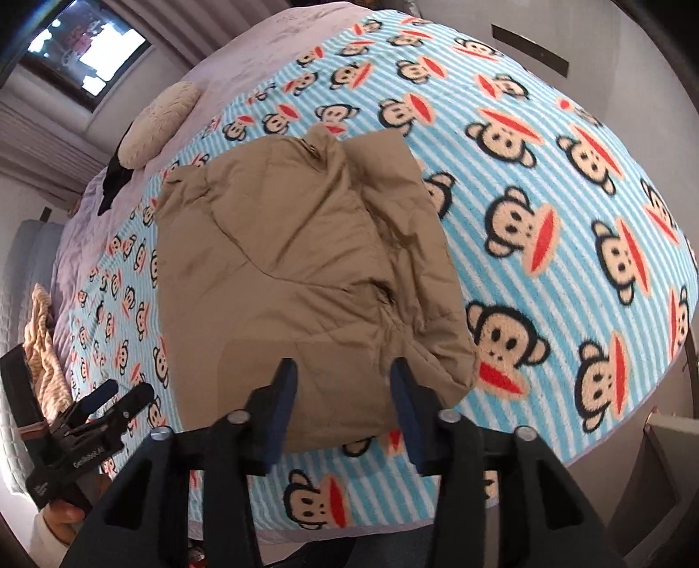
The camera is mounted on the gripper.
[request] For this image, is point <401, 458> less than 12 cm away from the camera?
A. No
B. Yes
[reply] A
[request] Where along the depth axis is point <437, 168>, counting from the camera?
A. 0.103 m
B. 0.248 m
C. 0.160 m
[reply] B
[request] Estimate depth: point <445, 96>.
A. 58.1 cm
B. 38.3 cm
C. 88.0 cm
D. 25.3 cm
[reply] D
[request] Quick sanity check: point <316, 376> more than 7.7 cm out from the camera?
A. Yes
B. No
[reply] A
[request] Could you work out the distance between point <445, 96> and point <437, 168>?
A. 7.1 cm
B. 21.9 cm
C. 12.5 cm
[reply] C
